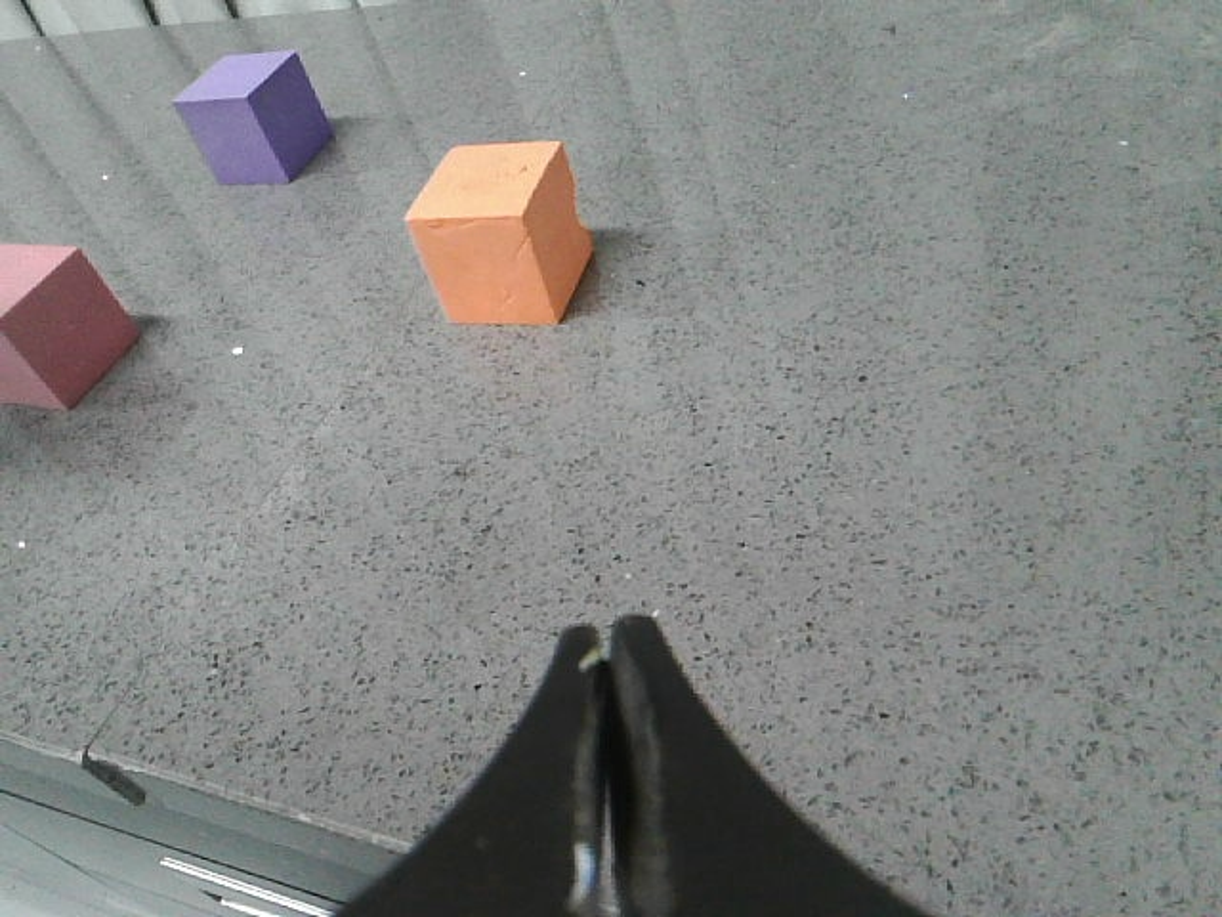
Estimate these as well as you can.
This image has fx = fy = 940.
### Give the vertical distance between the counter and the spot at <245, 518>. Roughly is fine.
It's 0 cm up.

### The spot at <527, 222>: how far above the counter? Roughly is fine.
It's 5 cm up.

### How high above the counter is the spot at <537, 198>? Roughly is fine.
It's 6 cm up.

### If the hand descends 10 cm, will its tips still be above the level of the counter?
Yes

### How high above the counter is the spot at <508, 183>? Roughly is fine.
It's 6 cm up.

